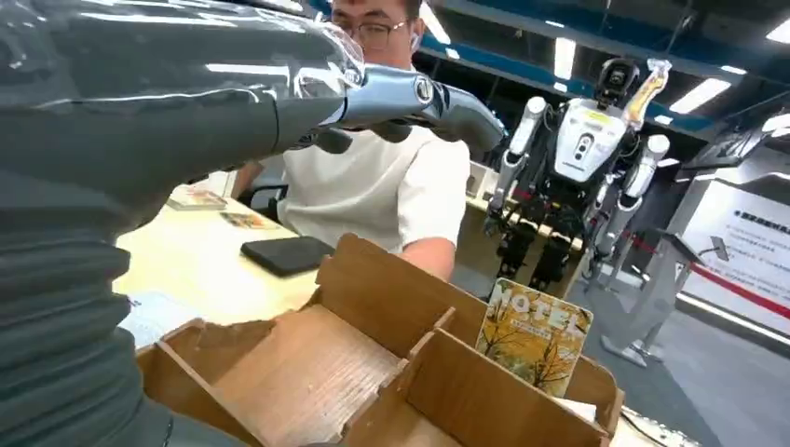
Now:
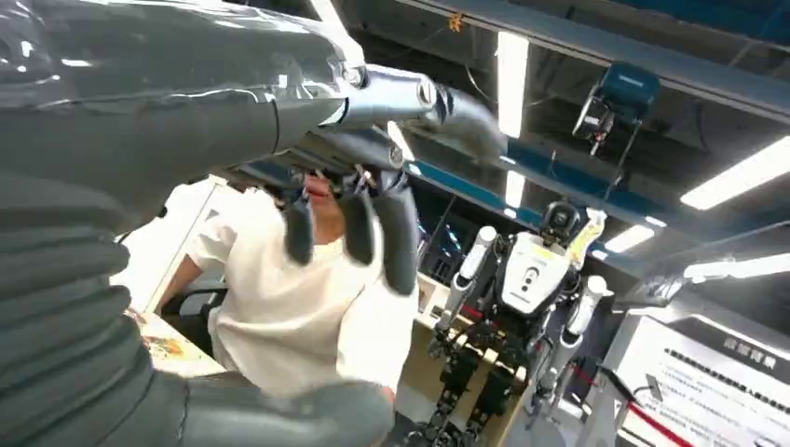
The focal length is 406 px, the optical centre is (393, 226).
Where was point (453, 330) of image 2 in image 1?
[506, 207]
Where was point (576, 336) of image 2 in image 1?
[634, 199]
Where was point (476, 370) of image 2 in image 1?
[532, 243]
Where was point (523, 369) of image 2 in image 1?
[579, 238]
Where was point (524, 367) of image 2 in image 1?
[580, 236]
